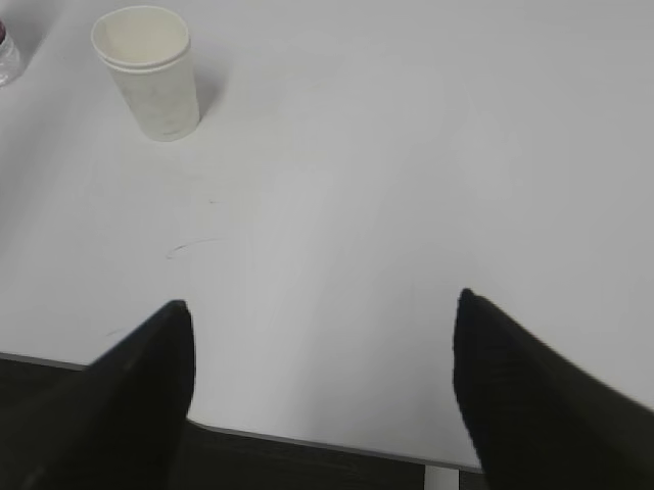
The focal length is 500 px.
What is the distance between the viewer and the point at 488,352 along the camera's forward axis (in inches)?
3.92

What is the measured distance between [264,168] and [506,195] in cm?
20.0

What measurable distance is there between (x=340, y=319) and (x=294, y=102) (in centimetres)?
21.6

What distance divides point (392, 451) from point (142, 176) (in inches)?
11.19

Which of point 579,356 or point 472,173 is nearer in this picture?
point 579,356

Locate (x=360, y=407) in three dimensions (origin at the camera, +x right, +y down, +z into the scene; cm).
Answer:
(1.9, 11.5, 31.8)

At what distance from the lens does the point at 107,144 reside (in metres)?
0.433

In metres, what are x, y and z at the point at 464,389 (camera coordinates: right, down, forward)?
(0.031, 0.037, 0.114)

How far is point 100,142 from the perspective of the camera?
433mm

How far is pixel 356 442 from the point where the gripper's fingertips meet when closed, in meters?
0.215

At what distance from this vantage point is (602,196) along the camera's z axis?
1.345 feet

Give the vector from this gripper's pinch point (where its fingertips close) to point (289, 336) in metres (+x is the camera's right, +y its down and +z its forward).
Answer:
(-0.026, 0.050, 0.221)

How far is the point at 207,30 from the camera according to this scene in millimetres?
517

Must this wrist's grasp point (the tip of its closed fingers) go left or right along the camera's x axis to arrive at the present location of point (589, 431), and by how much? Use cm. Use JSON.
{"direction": "right", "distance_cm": 3.6}

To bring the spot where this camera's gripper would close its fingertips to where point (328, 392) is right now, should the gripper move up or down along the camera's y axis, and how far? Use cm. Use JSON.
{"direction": "down", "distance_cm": 8.1}

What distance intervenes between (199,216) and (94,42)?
0.151 meters

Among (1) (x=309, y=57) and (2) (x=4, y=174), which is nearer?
(2) (x=4, y=174)

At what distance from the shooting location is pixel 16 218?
39.0 cm

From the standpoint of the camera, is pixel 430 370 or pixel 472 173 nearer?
pixel 430 370

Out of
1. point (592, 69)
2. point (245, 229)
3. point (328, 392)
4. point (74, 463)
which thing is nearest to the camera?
point (74, 463)

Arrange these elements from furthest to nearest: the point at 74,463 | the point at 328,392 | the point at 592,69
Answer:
the point at 592,69 > the point at 328,392 > the point at 74,463

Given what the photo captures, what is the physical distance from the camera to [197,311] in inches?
13.81

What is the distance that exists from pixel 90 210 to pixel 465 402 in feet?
1.180

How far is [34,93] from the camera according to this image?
463mm

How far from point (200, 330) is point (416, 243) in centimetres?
17.0

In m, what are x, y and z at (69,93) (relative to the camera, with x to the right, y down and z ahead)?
(-0.238, -0.122, 0.464)

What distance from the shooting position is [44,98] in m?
0.461
